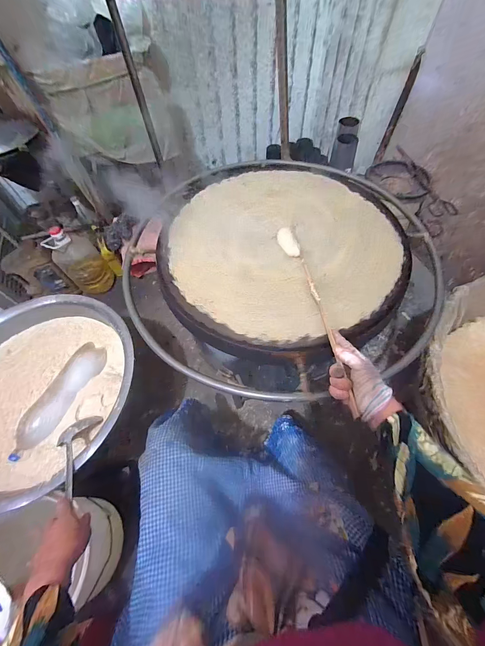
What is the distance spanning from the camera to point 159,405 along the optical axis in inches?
42.23

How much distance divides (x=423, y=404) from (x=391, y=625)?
403 millimetres

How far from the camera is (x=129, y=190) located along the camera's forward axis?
1.172 m

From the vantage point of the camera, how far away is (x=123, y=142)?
3.375ft

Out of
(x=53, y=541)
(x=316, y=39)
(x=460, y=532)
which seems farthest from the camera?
(x=316, y=39)

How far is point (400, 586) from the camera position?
0.370 metres

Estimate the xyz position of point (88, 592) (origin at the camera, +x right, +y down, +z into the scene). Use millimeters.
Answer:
(-321, 563, 590)

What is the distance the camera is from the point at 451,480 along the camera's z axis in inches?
12.88

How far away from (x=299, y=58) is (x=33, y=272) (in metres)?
1.565

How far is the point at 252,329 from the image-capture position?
586 mm

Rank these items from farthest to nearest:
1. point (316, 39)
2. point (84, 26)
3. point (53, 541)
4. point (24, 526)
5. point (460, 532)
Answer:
1. point (316, 39)
2. point (84, 26)
3. point (24, 526)
4. point (53, 541)
5. point (460, 532)

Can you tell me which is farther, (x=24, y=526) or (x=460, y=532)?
(x=24, y=526)

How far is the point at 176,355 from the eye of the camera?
3.806 feet

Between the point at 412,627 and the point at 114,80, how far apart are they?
4.709ft

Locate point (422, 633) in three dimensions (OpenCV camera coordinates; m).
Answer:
(0.211, 0.364, 0.321)

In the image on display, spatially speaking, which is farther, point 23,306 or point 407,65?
point 407,65

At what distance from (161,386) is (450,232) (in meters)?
1.369

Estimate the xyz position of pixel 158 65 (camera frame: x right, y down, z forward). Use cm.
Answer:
(-34.0, -104.6, 108.3)

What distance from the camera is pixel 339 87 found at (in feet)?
4.030

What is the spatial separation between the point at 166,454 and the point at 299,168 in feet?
2.856

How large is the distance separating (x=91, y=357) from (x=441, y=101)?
5.165ft

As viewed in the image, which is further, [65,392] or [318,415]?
[318,415]

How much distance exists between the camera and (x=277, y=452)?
69.1 cm
